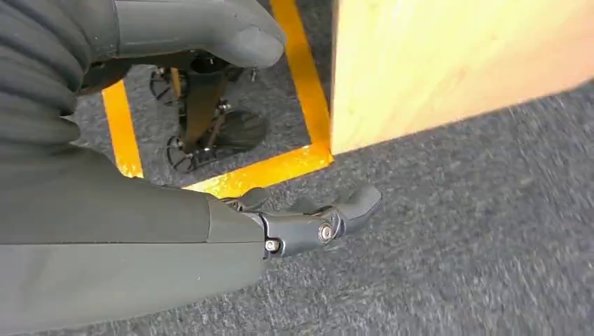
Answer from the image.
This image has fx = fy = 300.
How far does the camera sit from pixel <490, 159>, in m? I'd say 0.716 m.
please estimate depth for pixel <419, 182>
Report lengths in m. Maybe 0.715 m.
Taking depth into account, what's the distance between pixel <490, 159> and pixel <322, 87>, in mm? That's roughly 439 mm.
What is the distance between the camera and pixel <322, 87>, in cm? I'd estimate 75.7 cm.
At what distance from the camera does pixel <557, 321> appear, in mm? Close to 661 mm.
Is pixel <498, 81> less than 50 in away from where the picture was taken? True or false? true
